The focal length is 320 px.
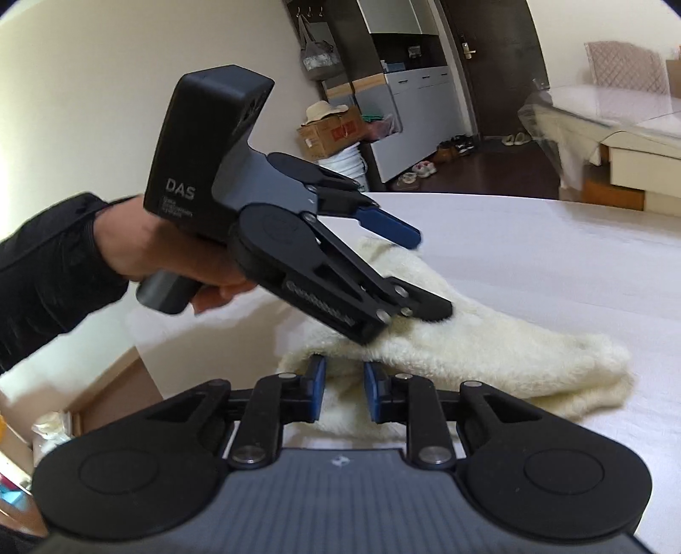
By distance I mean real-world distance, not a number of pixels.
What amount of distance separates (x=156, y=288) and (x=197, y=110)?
12.8cm

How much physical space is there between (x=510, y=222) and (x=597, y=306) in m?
0.145

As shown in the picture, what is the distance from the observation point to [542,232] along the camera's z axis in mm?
252

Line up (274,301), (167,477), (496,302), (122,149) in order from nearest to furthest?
(167,477) < (496,302) < (274,301) < (122,149)

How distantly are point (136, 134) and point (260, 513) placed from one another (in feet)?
6.167

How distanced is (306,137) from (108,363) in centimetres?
188.9

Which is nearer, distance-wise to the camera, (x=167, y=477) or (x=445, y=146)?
(x=167, y=477)

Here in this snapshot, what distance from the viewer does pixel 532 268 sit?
0.220m

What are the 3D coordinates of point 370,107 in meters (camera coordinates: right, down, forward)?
(0.227, -1.414, 2.206)

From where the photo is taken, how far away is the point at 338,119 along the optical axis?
6.086ft

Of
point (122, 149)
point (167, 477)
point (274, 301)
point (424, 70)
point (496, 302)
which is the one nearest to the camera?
point (167, 477)

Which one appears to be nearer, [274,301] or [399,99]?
[274,301]

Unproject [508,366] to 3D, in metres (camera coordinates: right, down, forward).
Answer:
(0.084, 0.040, 0.141)

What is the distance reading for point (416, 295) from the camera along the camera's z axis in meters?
0.167

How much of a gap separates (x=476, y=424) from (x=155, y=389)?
5.456 ft

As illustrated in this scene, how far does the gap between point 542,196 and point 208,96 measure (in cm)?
198.6

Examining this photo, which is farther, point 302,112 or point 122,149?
point 302,112

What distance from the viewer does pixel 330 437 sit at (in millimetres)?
163

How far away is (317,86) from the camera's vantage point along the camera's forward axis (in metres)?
2.020

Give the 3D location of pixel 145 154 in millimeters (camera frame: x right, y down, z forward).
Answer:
(-1065, -720, 1373)

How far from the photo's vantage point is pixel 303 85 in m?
1.944

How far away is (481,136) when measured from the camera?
285.9cm

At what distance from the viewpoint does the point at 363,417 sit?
0.162 meters
